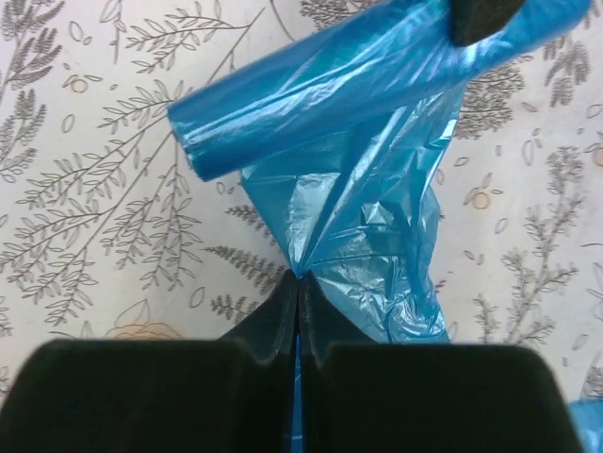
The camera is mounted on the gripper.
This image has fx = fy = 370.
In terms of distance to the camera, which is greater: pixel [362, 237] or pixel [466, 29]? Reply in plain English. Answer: Pixel [362, 237] is deeper.
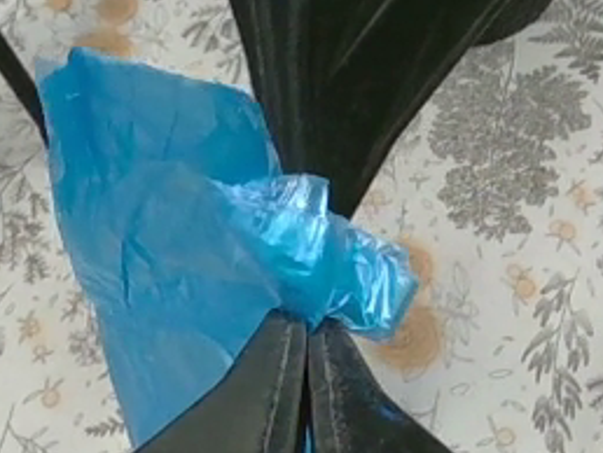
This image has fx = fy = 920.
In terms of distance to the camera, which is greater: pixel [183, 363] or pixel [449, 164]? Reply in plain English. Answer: Pixel [449, 164] is deeper.
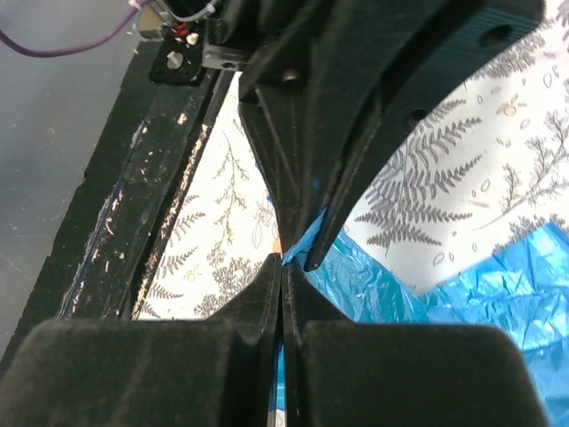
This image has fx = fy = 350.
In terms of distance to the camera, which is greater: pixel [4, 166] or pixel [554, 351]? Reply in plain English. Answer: Pixel [4, 166] is deeper.
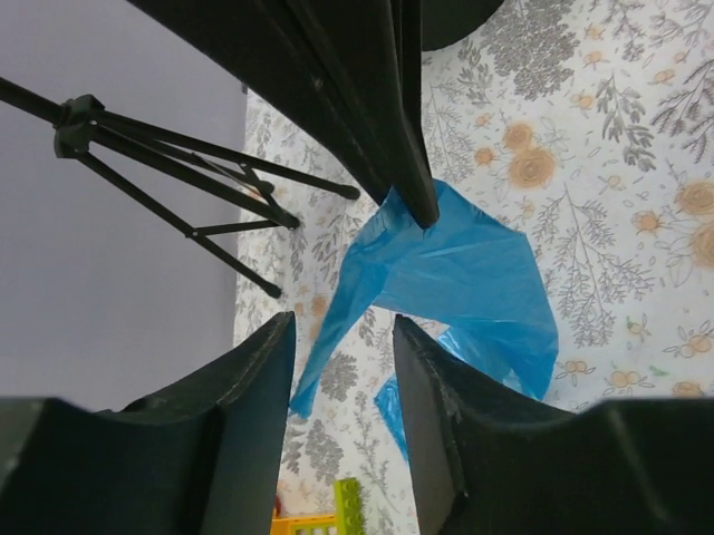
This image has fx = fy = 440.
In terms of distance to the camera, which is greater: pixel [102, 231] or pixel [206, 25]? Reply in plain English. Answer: Pixel [102, 231] is deeper.
